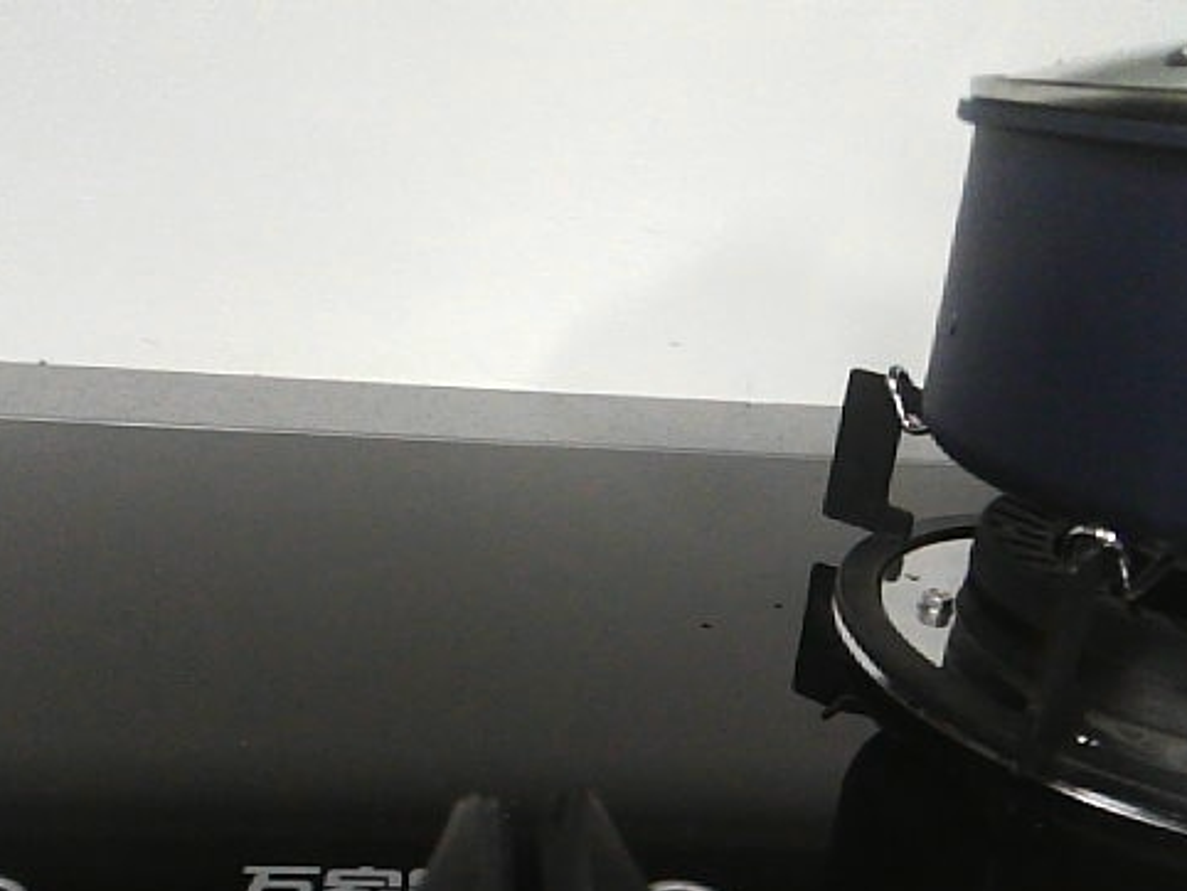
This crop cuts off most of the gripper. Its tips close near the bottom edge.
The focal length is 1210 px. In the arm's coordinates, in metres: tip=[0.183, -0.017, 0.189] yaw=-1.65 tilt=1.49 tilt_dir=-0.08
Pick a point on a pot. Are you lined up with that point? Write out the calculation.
Pot: at (1134, 333)
Going straight down, the gripper lands: below the picture
Gap right in the picture: about 0.127 m
Gap up in the picture: about 0.157 m
Picture right, in the arm's axes = (cos(yaw), sin(yaw)) = (cos(-1.65), sin(-1.65)) = (-0.079, -0.997)
Picture up, in the arm's axes = (-sin(yaw), cos(yaw)) = (0.997, -0.079)
Move = gap right * picture right + gap up * picture up = 0.127 * (-0.079, -0.997) + 0.157 * (0.997, -0.079) = (0.146, -0.139) m
Target = tip + move = (0.183, -0.017) + (0.146, -0.139) = (0.329, -0.156) m
Length of the move = sqrt(0.146^2 + (-0.139)^2) = 0.202 m
Lined up (within 0.02 m)? 0.202 >= 0.02, so no
